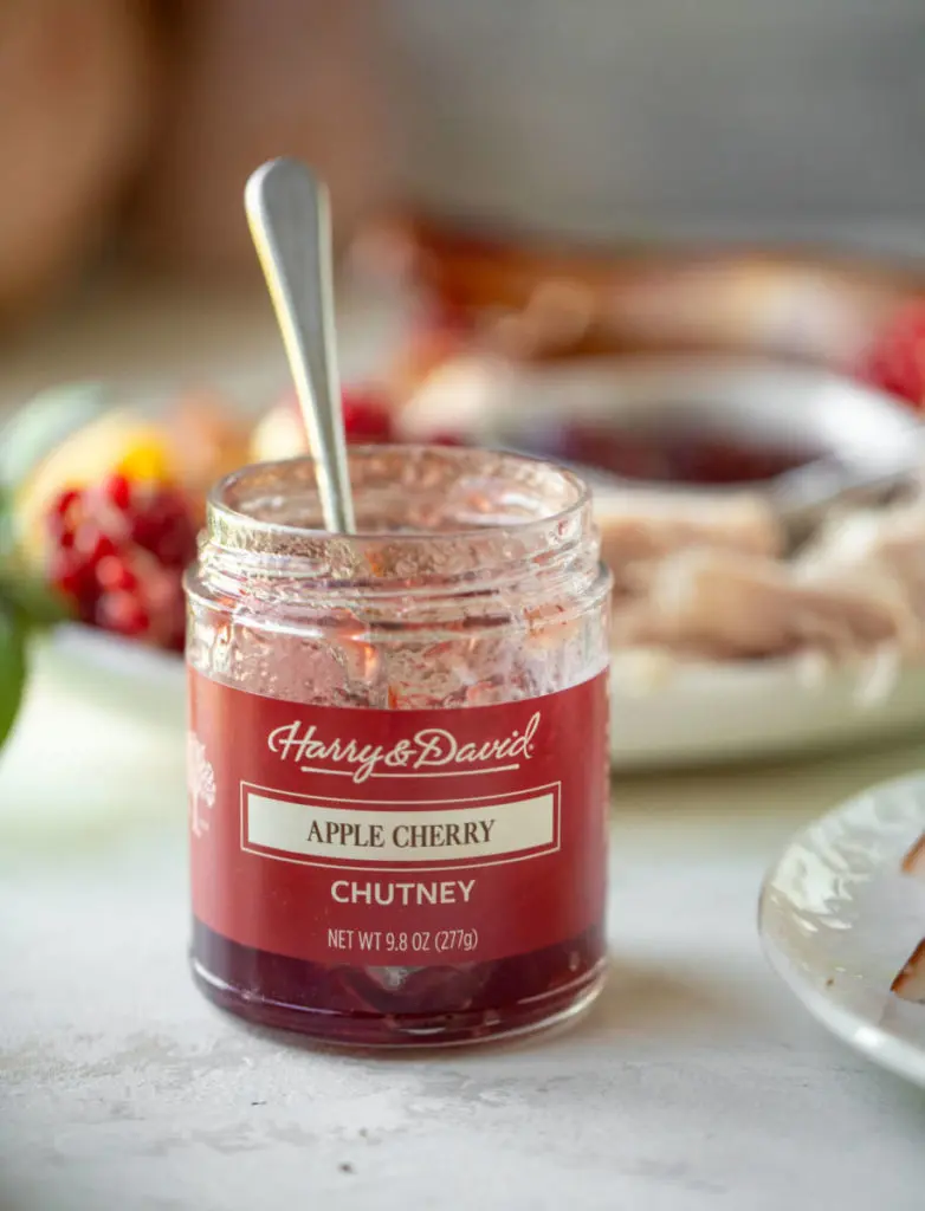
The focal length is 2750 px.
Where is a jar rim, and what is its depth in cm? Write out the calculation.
Pixel: (411, 452)
Endpoints: (207, 503), (588, 489)
Size in the image = √((588 - 207)² + (503 - 489)²) = 381 px
True size ≈ 6.5 cm
Distance from the camera = focal length × true size / size in the image = 2750 × 6.5 / 381 = 46.9 cm
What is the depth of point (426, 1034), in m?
0.451
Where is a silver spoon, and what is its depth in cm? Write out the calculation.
Pixel: (306, 315)
Endpoints: (280, 159), (343, 533)
Size in the image = √((343 - 280)² + (533 - 159)²) = 379 px
True size ≈ 6.4 cm
Distance from the camera = focal length × true size / size in the image = 2750 × 6.4 / 379 = 46.4 cm
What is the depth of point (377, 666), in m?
0.445
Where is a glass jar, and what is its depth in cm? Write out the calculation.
Pixel: (400, 748)
Endpoints: (395, 1043), (405, 447)
Size in the image = √((405 - 395)² + (1043 - 447)²) = 596 px
True size ≈ 9.7 cm
Distance from the camera = focal length × true size / size in the image = 2750 × 9.7 / 596 = 44.8 cm
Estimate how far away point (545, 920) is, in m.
0.454
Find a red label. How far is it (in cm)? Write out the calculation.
Pixel: (398, 824)
Endpoints: (191, 821), (605, 828)
Size in the image = √((605 - 191)² + (828 - 821)²) = 414 px
True size ≈ 6.7 cm
Distance from the camera = focal length × true size / size in the image = 2750 × 6.7 / 414 = 44.5 cm
